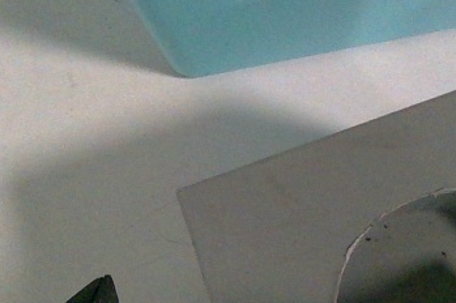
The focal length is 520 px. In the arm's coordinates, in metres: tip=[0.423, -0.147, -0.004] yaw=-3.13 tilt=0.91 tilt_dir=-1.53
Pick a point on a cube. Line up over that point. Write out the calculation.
Cube: at (271, 246)
Spot straight below the gripper: (315, 282)
Error right in the image ≈ -0.009 m
Error up in the image ≈ 0.006 m
Image right, in the arm's axes = (cos(yaw), sin(yaw)) = (cos(-3.13), sin(-3.13)) = (-1.000, -0.012)
Image up, in the arm's axes = (-sin(yaw), cos(yaw)) = (0.012, -1.000)
Move = error right · image right + error up · image up = -0.009 · (-1.000, -0.012) + 0.006 · (0.012, -1.000) = (0.009, -0.006) m
Goal = tip + move = (0.423, -0.147) + (0.009, -0.006) = (0.432, -0.153) m
Distance to move = √(0.009² + (-0.006)²) = 0.011 m
Lined up before the move (within 0.02 m)? 0.011 < 0.02, so yes
